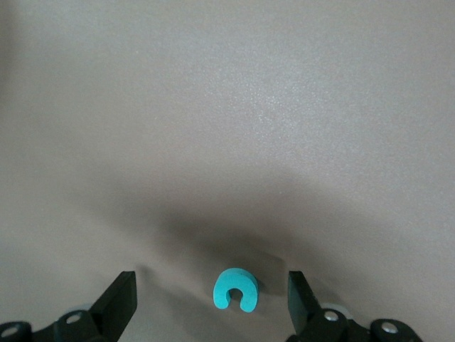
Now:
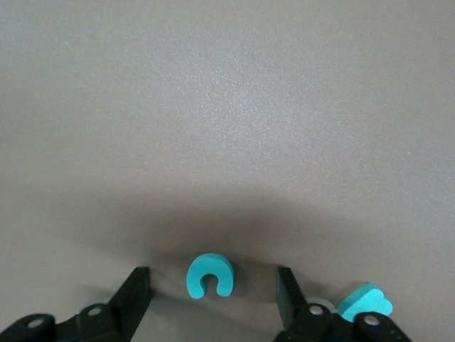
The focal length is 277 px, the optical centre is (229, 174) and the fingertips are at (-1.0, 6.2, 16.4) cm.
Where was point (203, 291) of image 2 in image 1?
[227, 303]
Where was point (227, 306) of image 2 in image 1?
[248, 322]
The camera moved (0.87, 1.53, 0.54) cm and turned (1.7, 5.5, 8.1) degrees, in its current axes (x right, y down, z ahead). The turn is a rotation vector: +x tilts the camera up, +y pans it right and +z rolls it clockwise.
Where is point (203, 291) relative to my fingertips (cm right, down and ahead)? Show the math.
Match in image 1: (227, 303)
Lens distortion: small
With the camera's turn undone = (227, 303) rotated by (-1.7, -5.5, -8.1) degrees = (219, 314)
Parallax in y = 314 - 291 = 23 px
Pixels from centre = 314 - 174 = 140 px
Depth = (focal length * move down - pixels from centre * move ahead) / parallax = (277 * 1.53 - 140 * 0.54) / 23 = (423.81 - 75.6) / 23 = 348.21 / 23 = 15.1 cm
Right of the camera = (x - centre x) * depth / focal length = (203 - 229) * 15.1 / 277 = -1.4 cm
Down from the camera = (y - centre y) * depth / focal length = (291 - 174) * 15.1 / 277 = 6.4 cm
From the fingertips = (right, down, depth) - fingertips = (-1.4, 6.4, 15.1) - (-1.0, 6.2, 16.4) = (-0.4, 0.2, -1.3) cm
Between the fingers? yes
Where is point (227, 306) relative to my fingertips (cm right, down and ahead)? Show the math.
Match in image 1: (248, 322)
Lens distortion: small
With the camera's turn undone = (248, 322) rotated by (-1.7, -5.5, -8.1) degrees = (243, 329)
Parallax in y = 329 - 306 = 23 px
Pixels from centre = 329 - 174 = 155 px
Depth = (focal length * move down - pixels from centre * move ahead) / parallax = (277 * 1.53 - 155 * 0.54) / 23 = (423.81 - 83.7) / 23 = 340.11 / 23 = 14.8 cm
Right of the camera = (x - centre x) * depth / focal length = (227 - 229) * 14.8 / 277 = -0.1 cm
Down from the camera = (y - centre y) * depth / focal length = (306 - 174) * 14.8 / 277 = 7.1 cm
From the fingertips = (right, down, depth) - fingertips = (-0.1, 7.1, 14.8) - (-1.0, 6.2, 16.4) = (0.9, 0.9, -1.6) cm
Between the fingers? yes
